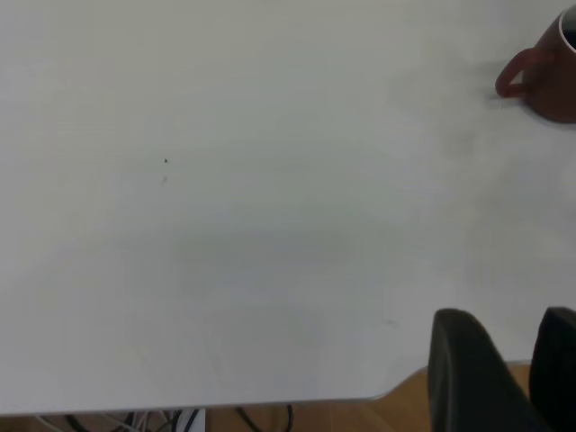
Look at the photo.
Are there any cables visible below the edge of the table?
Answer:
Yes, some dark cables can be seen below the table's edge.
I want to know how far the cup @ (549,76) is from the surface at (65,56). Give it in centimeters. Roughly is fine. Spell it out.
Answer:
fifty centimetres
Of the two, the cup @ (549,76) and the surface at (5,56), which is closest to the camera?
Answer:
the cup @ (549,76)
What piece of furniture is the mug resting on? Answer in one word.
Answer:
Table
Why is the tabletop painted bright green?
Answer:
The tabletop isn't bright green; it is a pale whitish grey.
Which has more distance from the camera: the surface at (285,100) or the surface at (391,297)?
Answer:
the surface at (285,100)
